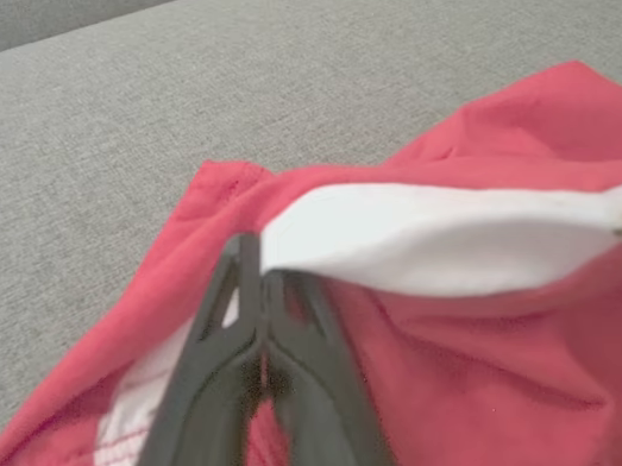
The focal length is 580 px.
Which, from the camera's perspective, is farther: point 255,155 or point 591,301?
point 255,155

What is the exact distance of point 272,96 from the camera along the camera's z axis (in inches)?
9.95

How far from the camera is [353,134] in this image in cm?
23.4

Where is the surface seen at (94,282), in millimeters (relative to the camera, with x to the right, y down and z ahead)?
(-70, 16, 183)

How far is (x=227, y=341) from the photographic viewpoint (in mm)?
78

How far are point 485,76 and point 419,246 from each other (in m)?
0.200

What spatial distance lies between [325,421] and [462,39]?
0.260 m

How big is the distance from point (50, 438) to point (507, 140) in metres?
0.144

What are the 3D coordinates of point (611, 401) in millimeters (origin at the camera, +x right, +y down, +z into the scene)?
(51, 29, 104)

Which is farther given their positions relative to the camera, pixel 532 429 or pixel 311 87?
pixel 311 87

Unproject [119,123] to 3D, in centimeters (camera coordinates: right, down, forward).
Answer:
(-8.1, -4.7, 23.8)

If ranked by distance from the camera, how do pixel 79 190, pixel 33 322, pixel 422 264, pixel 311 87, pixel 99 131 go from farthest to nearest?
pixel 311 87 → pixel 99 131 → pixel 79 190 → pixel 33 322 → pixel 422 264

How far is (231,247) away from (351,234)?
0.066ft

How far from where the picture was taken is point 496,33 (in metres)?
0.294

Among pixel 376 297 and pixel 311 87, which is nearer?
pixel 376 297

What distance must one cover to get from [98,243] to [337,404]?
0.478 feet

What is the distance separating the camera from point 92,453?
0.099 m

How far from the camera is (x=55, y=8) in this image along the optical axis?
416 mm

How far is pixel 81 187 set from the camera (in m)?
0.211

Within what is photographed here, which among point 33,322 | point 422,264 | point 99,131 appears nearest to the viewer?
point 422,264

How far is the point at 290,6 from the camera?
1.035 ft

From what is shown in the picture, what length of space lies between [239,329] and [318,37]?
0.239 metres

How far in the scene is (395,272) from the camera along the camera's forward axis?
92mm
